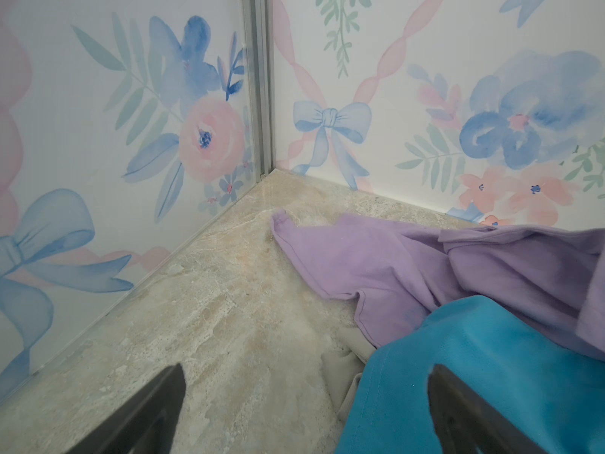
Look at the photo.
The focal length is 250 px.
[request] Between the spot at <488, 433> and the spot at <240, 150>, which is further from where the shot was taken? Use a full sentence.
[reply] Of the spot at <240, 150> and the spot at <488, 433>, the more remote from the camera is the spot at <240, 150>.
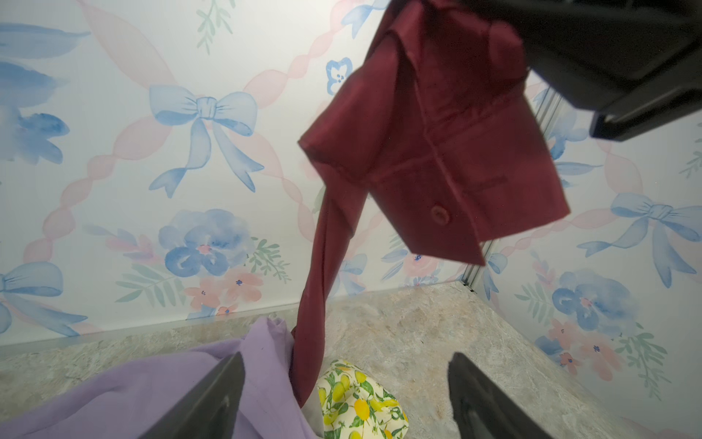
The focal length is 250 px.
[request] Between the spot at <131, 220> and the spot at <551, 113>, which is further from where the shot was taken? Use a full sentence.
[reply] Of the spot at <551, 113> and the spot at <131, 220>, the more remote from the camera is the spot at <551, 113>.
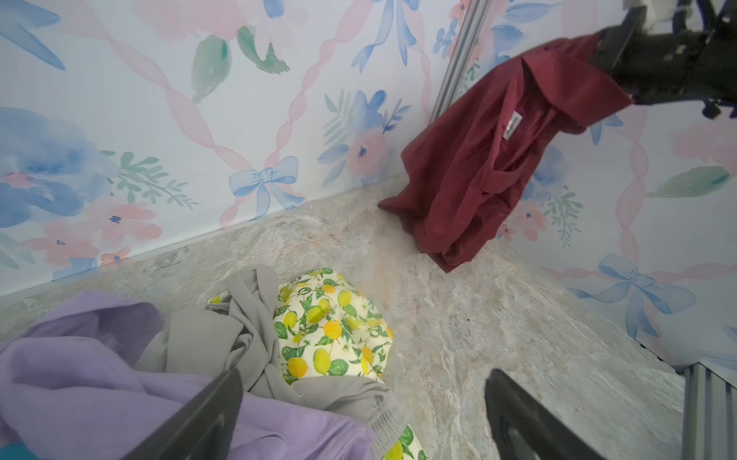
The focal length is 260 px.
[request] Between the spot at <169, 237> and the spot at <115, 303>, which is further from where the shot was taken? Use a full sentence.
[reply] Of the spot at <115, 303> and the spot at <169, 237>, the more remote from the camera is the spot at <169, 237>.
